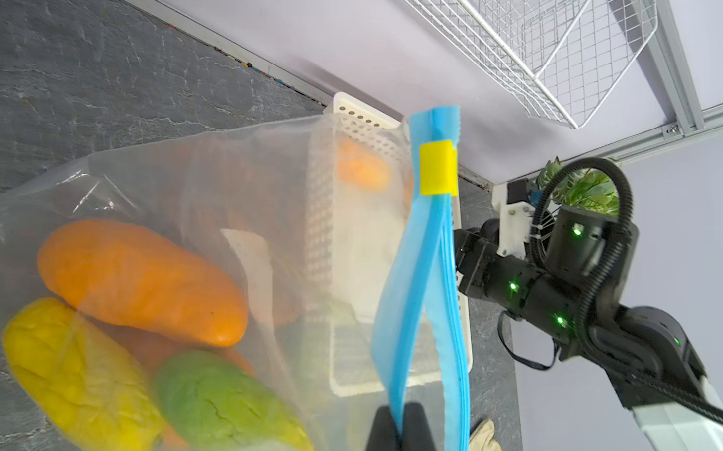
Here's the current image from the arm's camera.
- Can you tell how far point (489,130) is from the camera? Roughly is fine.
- ~64 centimetres
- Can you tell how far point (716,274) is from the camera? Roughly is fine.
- ~53 centimetres
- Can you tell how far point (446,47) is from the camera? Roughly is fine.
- ~47 centimetres
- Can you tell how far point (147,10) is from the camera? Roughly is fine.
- ~39 centimetres
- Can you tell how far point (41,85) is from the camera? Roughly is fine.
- ~32 centimetres
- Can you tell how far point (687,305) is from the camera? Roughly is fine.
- ~55 centimetres
